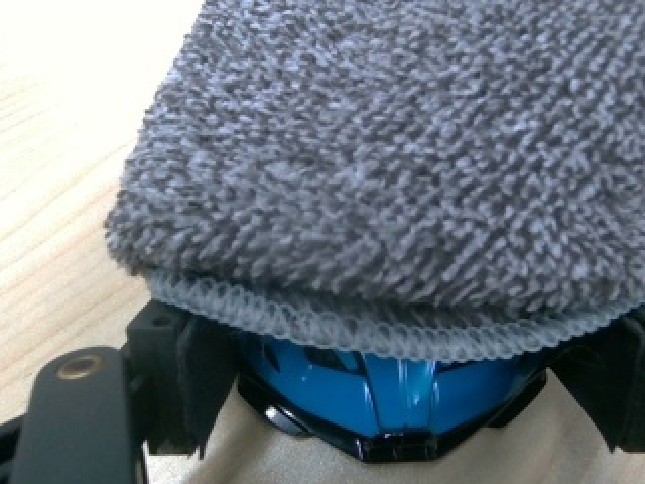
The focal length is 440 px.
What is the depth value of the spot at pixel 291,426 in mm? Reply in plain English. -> That's 85 mm.
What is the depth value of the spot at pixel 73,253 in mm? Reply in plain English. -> That's 120 mm.
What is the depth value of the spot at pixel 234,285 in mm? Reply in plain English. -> That's 65 mm.
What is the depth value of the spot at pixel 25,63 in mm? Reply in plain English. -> That's 161 mm.
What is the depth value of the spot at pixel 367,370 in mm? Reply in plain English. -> That's 74 mm.
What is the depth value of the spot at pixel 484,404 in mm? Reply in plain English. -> That's 74 mm.
